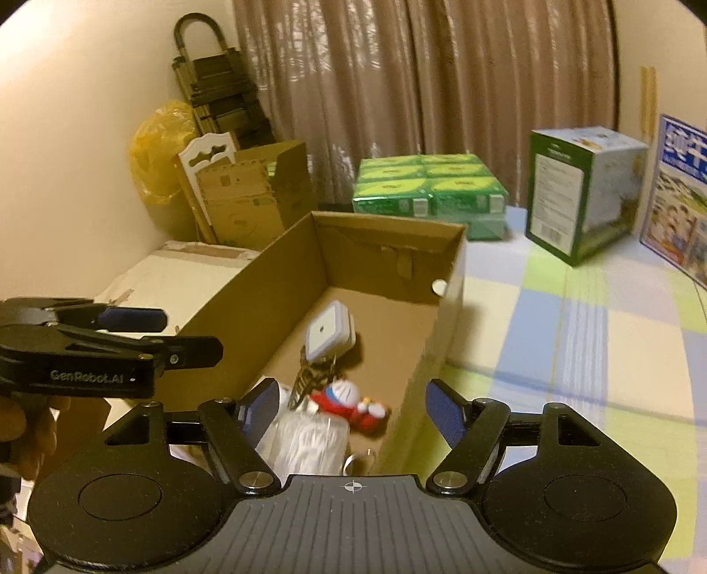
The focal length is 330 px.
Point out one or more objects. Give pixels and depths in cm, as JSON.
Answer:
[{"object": "night light", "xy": [328, 330], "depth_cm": 37.1}, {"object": "cat toy", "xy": [349, 398], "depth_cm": 30.6}]

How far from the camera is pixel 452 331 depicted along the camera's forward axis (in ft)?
1.208

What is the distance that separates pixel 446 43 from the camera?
1.029 m

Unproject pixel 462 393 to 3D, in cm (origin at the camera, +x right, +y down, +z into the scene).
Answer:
(12.1, 9.6, 33.9)

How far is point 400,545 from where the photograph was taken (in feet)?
0.135

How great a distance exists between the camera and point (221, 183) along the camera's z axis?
1.163m

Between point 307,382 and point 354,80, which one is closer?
point 307,382

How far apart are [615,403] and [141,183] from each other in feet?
5.664

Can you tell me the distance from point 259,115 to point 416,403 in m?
1.975

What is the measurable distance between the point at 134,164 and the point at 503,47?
5.536 feet

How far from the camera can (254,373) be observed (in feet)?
1.283

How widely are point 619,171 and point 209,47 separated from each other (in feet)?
6.660

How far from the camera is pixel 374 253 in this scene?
0.435m

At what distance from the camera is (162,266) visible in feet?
4.322

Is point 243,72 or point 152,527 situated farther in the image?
point 243,72

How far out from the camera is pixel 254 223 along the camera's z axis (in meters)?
1.217

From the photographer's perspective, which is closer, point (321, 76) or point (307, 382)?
point (307, 382)

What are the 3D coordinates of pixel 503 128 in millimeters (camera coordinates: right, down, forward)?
(663, -776, 1197)
